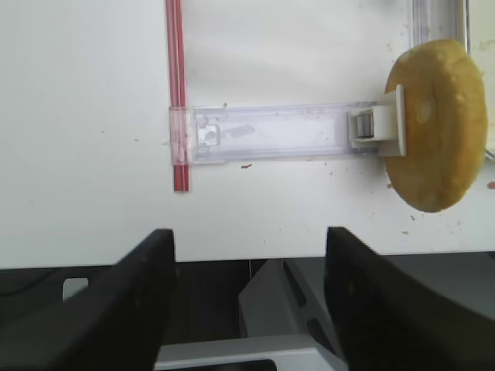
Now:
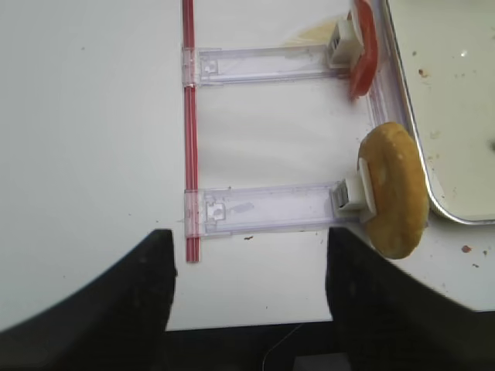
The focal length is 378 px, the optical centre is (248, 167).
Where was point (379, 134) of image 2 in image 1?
[432, 59]
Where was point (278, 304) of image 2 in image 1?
[276, 240]
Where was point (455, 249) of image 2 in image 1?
[482, 185]
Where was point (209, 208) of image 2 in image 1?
[200, 130]
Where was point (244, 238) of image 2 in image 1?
[241, 166]
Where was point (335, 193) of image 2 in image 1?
[354, 119]
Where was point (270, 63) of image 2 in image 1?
out of view
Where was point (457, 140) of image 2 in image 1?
out of view
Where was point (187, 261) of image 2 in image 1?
[175, 191]
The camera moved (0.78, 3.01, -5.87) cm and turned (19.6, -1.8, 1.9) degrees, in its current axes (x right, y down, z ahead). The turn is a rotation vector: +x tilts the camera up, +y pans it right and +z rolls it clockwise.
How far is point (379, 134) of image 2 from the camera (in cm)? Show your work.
Match in image 1: (432, 59)
Lens distortion: small
With the camera's turn undone = (432, 59) rotated by (-19.6, 1.8, -1.9) degrees = (438, 184)
Shift in x = 438 - 379 = 59 px
Pixels from centre = 438 - 248 = 190 px
Depth = (focal length × move right - pixels from centre × move ahead) / shift = (378 × 0.78 - 190 × (-5.87)) / 59 = (294.84 - (-1115.3)) / 59 = 1410.14 / 59 = 23.9 cm
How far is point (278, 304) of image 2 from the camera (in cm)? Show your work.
Match in image 1: (276, 240)
Lens distortion: small
With the camera's turn undone = (276, 240) rotated by (-19.6, 1.8, -1.9) degrees = (298, 389)
Shift in y = 389 - 304 = 85 px
Pixels from centre = 389 - 167 = 222 px
Depth = (focal length × move down - pixels from centre × move ahead) / shift = (378 × 3.01 - 222 × (-5.87)) / 85 = (1137.78 - (-1303.14)) / 85 = 2440.92 / 85 = 28.7 cm
